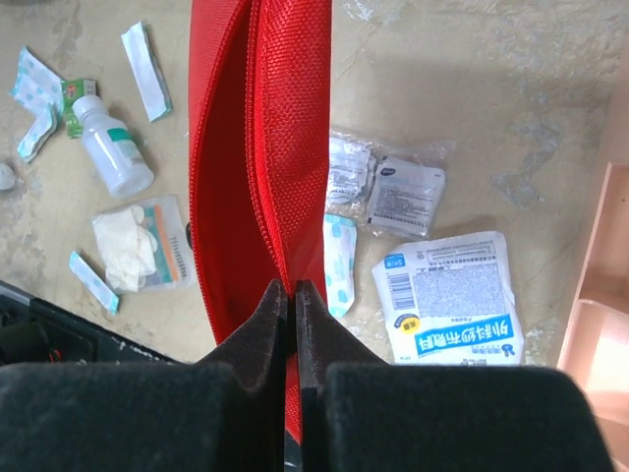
Taking the red pouch at 265,147 as the closer one, how much farther is the spot at pixel 506,81 in cm? 17.5 cm
I'd like the distance from the camera to the spot at pixel 591,56. Report lengths in cm. 27.4 cm
which is nearer, the spot at pixel 389,175 or the spot at pixel 625,228 The spot at pixel 625,228
